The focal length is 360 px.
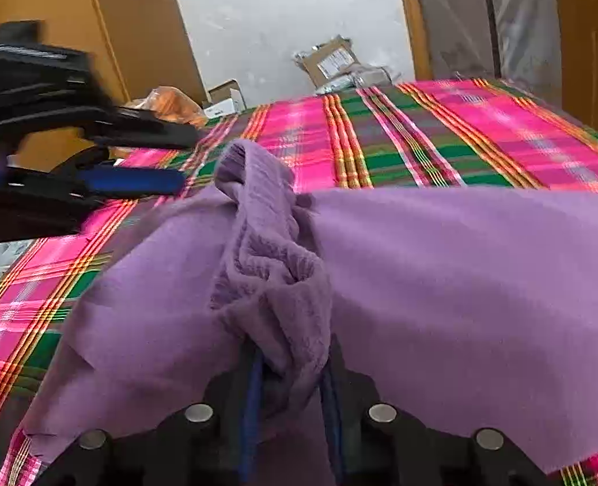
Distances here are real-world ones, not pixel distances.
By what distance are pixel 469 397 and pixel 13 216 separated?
0.238 metres

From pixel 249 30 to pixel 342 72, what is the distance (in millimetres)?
482

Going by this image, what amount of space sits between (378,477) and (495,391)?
0.084 m

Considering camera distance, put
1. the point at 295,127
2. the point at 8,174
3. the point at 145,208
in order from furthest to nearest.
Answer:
the point at 295,127 > the point at 145,208 > the point at 8,174

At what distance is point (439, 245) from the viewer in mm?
186

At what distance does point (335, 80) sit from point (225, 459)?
1.347 m

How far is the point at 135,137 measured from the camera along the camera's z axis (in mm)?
143

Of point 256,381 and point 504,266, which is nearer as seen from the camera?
point 256,381

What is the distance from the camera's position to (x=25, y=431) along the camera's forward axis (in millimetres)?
146

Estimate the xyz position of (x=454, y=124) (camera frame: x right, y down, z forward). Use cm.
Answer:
(19.1, -14.6, 38.6)

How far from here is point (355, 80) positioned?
1182 millimetres

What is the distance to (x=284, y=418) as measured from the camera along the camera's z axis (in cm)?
10.6

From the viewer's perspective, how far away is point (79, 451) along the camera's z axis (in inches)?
2.20

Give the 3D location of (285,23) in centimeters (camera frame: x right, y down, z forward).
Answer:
(-5.3, -92.9, 128.7)

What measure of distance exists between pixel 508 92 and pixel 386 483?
61.8 cm

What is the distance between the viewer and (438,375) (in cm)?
13.0

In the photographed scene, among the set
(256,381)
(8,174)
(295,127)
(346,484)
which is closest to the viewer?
(346,484)

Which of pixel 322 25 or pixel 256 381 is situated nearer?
pixel 256 381

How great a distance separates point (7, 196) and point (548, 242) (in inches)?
11.63

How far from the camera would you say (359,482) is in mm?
63

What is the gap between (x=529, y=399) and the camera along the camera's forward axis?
0.359ft

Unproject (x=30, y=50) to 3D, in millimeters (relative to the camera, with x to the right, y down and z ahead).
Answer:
(-107, -79, 95)

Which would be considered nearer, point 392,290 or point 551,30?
point 392,290
